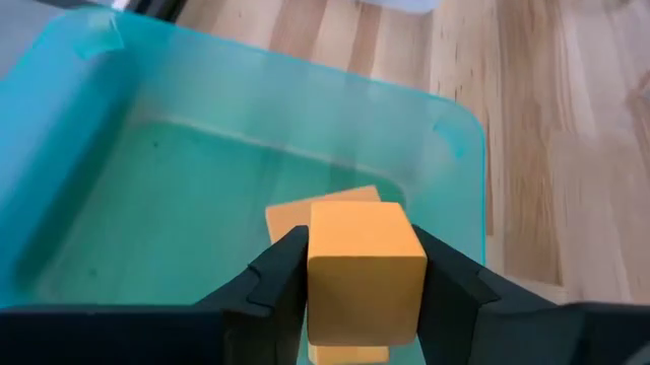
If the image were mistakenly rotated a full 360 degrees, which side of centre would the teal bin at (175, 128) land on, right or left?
left
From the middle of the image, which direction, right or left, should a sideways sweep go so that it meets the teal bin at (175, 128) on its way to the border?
left
